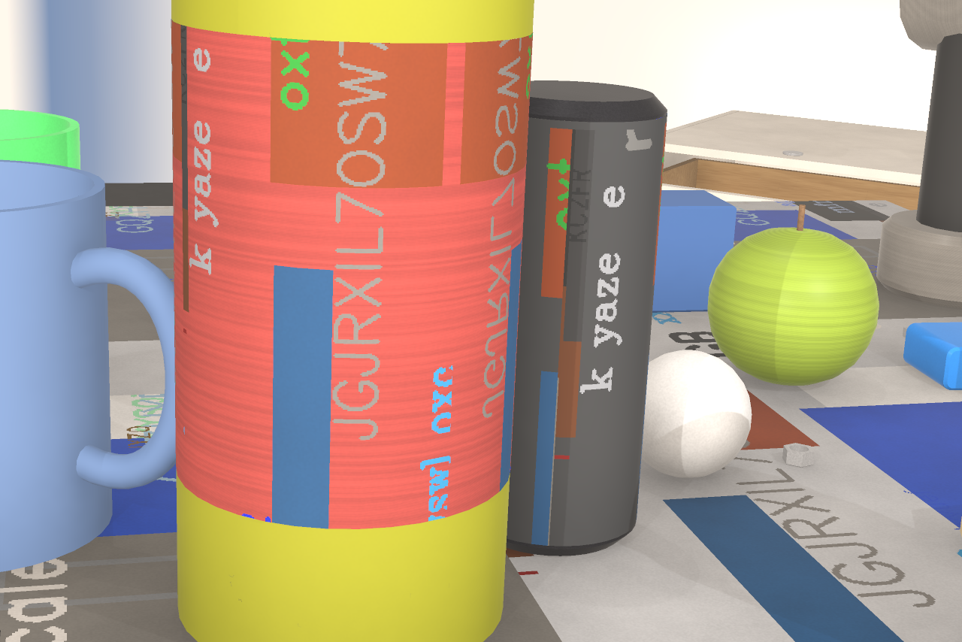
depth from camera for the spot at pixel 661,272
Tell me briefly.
Around 28.4 inches.

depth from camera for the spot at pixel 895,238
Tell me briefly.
Around 30.5 inches.

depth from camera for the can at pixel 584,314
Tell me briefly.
Around 17.1 inches.

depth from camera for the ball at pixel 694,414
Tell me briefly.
Around 19.7 inches.

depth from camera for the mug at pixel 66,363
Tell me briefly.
Around 17.0 inches.

